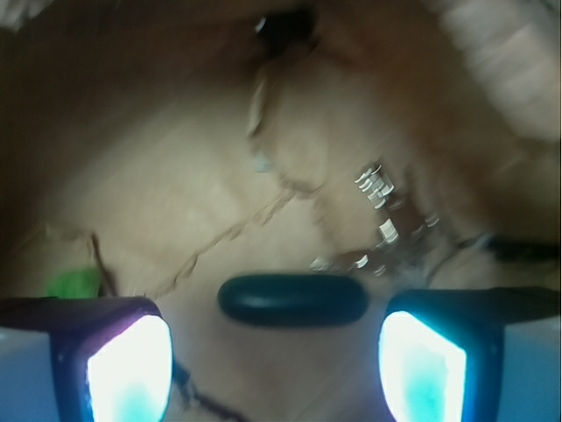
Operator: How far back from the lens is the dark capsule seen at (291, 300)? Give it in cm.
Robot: Roughly 13.1 centimetres.
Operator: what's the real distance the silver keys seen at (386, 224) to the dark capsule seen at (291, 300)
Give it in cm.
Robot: Roughly 7.0 centimetres.
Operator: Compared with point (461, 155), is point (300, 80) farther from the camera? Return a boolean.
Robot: True
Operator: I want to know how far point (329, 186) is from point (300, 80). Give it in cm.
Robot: Roughly 6.4 centimetres.
